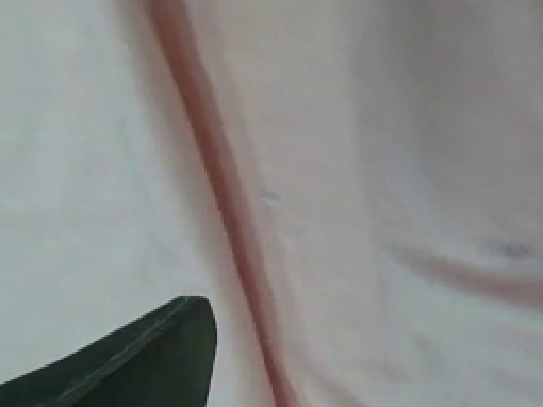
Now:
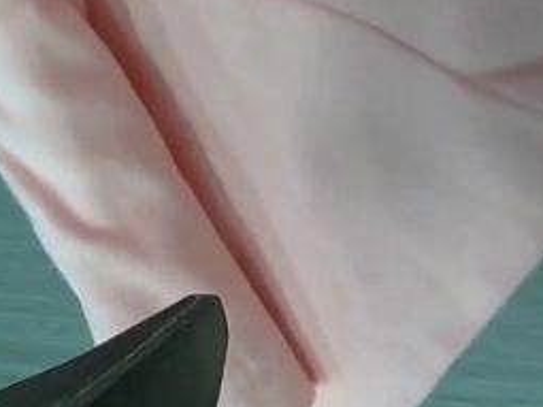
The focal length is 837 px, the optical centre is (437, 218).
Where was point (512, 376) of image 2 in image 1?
out of view
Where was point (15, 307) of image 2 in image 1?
out of view
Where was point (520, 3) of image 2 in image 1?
out of view
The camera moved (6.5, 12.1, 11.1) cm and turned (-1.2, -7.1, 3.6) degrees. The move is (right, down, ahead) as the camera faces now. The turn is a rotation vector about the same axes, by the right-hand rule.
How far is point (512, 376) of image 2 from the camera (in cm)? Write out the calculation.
Match in image 1: out of view, so can't triangulate
Estimated depth ~ 18.8 cm
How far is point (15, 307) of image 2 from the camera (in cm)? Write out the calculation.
Match in image 1: out of view, so can't triangulate
Estimated depth ~ 26.0 cm
